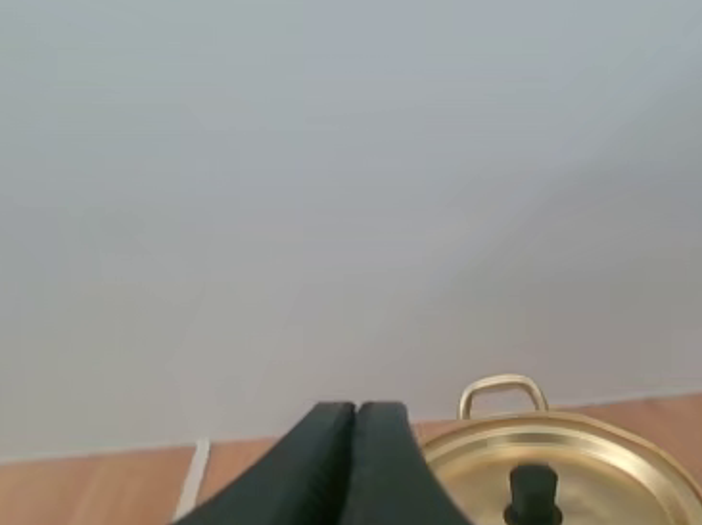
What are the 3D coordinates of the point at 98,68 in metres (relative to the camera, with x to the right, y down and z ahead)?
(-0.153, -0.120, 0.473)

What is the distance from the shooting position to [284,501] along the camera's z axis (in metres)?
0.09

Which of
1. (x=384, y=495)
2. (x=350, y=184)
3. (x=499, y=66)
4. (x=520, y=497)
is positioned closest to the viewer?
(x=384, y=495)

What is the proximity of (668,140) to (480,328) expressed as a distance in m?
0.18

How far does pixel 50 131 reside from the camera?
49.0 centimetres

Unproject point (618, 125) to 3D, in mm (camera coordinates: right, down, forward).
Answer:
(177, -91, 476)

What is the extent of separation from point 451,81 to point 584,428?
226mm

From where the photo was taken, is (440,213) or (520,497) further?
(440,213)

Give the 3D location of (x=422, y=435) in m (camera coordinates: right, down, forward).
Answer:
(0.054, 0.128, 0.556)

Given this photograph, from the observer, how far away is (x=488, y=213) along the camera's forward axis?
50.3 cm

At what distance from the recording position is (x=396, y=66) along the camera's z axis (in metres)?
0.47

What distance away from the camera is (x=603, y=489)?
1.207ft

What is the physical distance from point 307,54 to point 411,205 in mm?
119

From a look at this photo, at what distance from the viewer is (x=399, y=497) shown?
8.7 cm

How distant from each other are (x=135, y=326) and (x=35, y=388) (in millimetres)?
92

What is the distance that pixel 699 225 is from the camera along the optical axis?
0.50 metres

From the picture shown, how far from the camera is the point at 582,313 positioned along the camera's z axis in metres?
0.53

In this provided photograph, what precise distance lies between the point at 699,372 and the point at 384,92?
1.049ft

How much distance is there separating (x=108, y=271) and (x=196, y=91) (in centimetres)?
14.2

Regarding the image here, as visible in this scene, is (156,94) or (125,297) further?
(125,297)

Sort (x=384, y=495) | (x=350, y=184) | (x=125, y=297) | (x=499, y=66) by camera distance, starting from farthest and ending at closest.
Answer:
(x=125, y=297) > (x=350, y=184) > (x=499, y=66) > (x=384, y=495)

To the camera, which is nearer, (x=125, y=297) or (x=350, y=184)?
(x=350, y=184)

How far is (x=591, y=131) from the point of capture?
1.570 feet
